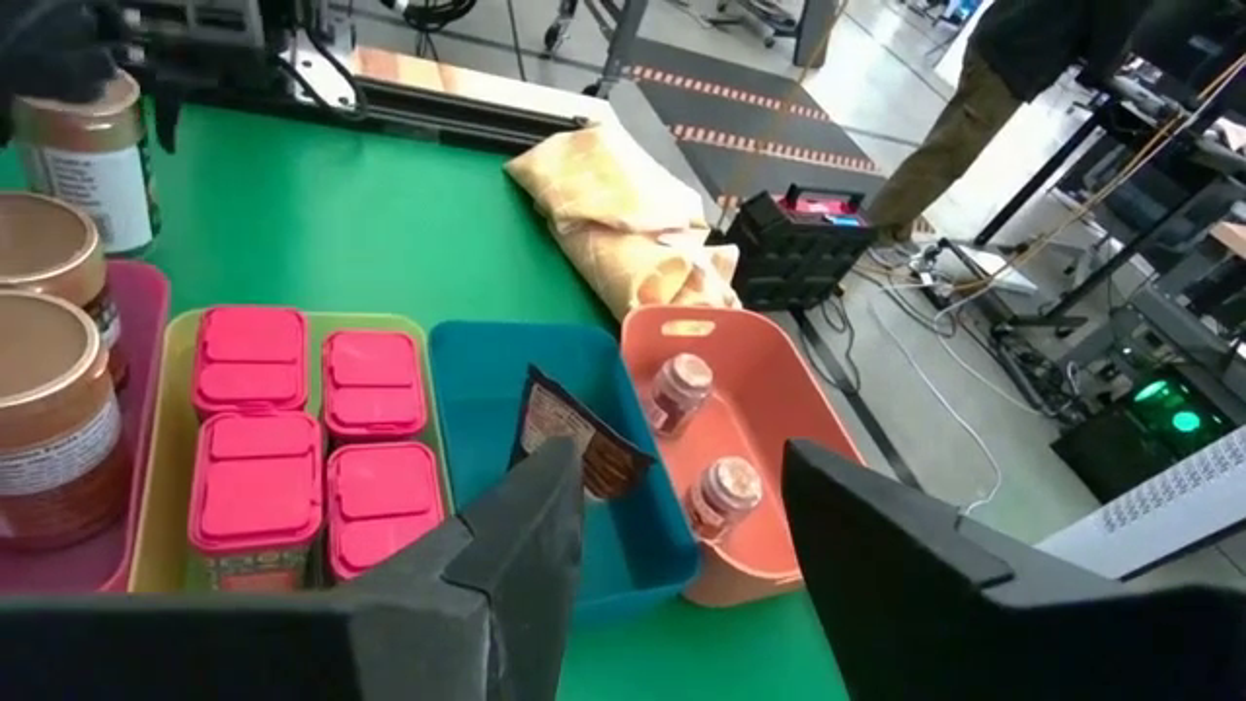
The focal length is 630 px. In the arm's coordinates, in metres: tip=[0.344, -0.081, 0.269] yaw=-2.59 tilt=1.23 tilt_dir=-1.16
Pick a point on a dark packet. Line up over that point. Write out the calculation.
Dark packet: at (616, 464)
Where the gripper would land: below the picture
Offset right in the picture ~ 0.048 m
Offset up in the picture ~ 0.139 m
Picture right, in the arm's axes = (cos(yaw), sin(yaw)) = (cos(-2.59), sin(-2.59)) = (-0.852, -0.524)
Picture up, in the arm's axes = (-sin(yaw), cos(yaw)) = (0.524, -0.852)
Move = offset right * picture right + offset up * picture up = 0.048 * (-0.852, -0.524) + 0.139 * (0.524, -0.852) = (0.032, -0.144) m
New position = tip + move = (0.344, -0.081) + (0.032, -0.144) = (0.376, -0.225) m
Distance to move = sqrt(0.032**2 + (-0.144)**2) = 0.148 m
Lined up before moving (within 0.02 m)? 0.148 >= 0.02, so no
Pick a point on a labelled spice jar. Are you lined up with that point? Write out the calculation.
Labelled spice jar: at (63, 446)
Where the gripper would land: below the picture
Offset right in the picture ~ -0.179 m
Offset up in the picture ~ 0.089 m
Picture right, in the arm's axes = (cos(yaw), sin(yaw)) = (cos(-2.59), sin(-2.59)) = (-0.852, -0.524)
Picture up, in the arm's axes = (-sin(yaw), cos(yaw)) = (0.524, -0.852)
Move = offset right * picture right + offset up * picture up = -0.179 * (-0.852, -0.524) + 0.089 * (0.524, -0.852) = (0.199, 0.018) m
New position = tip + move = (0.344, -0.081) + (0.199, 0.018) = (0.543, -0.063) m
Distance to move = sqrt(0.199**2 + 0.018**2) = 0.200 m
Lined up (within 0.02 m)? 0.200 >= 0.02, so no
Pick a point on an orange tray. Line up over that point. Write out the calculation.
Orange tray: at (768, 407)
Where the gripper would land: below the picture
Offset right in the picture ~ 0.191 m
Offset up in the picture ~ 0.275 m
Picture right, in the arm's axes = (cos(yaw), sin(yaw)) = (cos(-2.59), sin(-2.59)) = (-0.852, -0.524)
Picture up, in the arm's axes = (-sin(yaw), cos(yaw)) = (0.524, -0.852)
Move = offset right * picture right + offset up * picture up = 0.191 * (-0.852, -0.524) + 0.275 * (0.524, -0.852) = (-0.019, -0.334) m
New position = tip + move = (0.344, -0.081) + (-0.019, -0.334) = (0.325, -0.415) m
Distance to move = sqrt((-0.019)**2 + (-0.334)**2) = 0.335 m
Lined up before moving (within 0.02 m)? 0.335 >= 0.02, so no
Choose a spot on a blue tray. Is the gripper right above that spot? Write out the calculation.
Blue tray: at (643, 555)
Where the gripper would land: below the picture
Offset right in the picture ~ 0.094 m
Offset up in the picture ~ 0.138 m
Picture right, in the arm's axes = (cos(yaw), sin(yaw)) = (cos(-2.59), sin(-2.59)) = (-0.852, -0.524)
Picture up, in the arm's axes = (-sin(yaw), cos(yaw)) = (0.524, -0.852)
Move = offset right * picture right + offset up * picture up = 0.094 * (-0.852, -0.524) + 0.138 * (0.524, -0.852) = (-0.008, -0.167) m
New position = tip + move = (0.344, -0.081) + (-0.008, -0.167) = (0.336, -0.248) m
Distance to move = sqrt((-0.008)**2 + (-0.167)**2) = 0.167 m
Lined up (within 0.02 m)? 0.167 >= 0.02, so no
